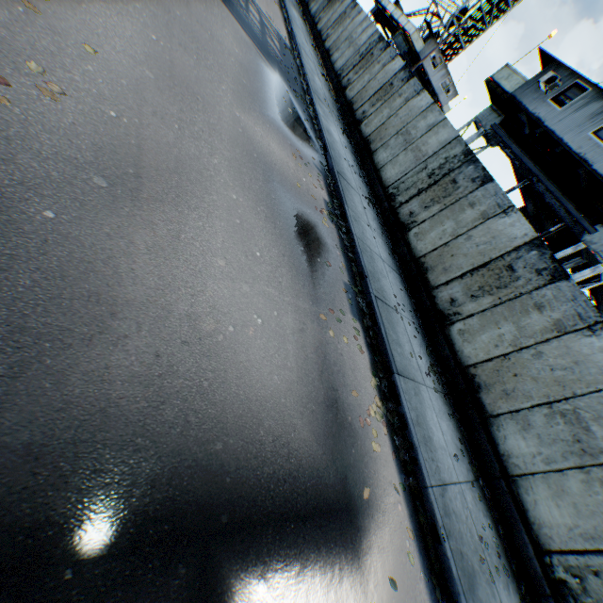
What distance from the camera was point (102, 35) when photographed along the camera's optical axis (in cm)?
396

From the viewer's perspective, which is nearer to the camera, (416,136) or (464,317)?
(464,317)

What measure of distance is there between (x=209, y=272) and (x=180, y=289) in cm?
50

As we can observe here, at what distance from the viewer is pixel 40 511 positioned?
165 cm

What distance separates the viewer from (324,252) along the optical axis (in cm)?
627

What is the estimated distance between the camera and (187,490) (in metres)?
2.26

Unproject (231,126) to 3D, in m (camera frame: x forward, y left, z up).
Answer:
(5.64, 1.31, 3.27)

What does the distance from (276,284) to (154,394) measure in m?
2.38

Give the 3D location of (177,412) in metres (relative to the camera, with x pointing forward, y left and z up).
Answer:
(2.46, 1.01, -0.90)

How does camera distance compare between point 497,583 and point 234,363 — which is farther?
point 497,583

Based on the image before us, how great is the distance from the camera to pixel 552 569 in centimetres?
549

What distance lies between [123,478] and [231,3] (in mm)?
13438

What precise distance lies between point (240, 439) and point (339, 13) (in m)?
27.6

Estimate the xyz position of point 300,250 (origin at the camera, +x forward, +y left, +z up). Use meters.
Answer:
(5.47, 0.03, 0.93)

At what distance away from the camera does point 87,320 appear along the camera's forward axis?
226 cm

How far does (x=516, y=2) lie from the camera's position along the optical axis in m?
31.6

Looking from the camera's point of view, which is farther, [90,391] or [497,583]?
[497,583]

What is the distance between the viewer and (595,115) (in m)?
10.9

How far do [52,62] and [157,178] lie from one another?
143cm

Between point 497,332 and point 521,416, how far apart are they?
1965 mm

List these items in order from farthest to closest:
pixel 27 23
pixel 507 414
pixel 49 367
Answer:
1. pixel 507 414
2. pixel 27 23
3. pixel 49 367

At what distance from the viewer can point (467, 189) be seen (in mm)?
9344

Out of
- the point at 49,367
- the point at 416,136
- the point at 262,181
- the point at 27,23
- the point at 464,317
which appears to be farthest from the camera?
the point at 416,136
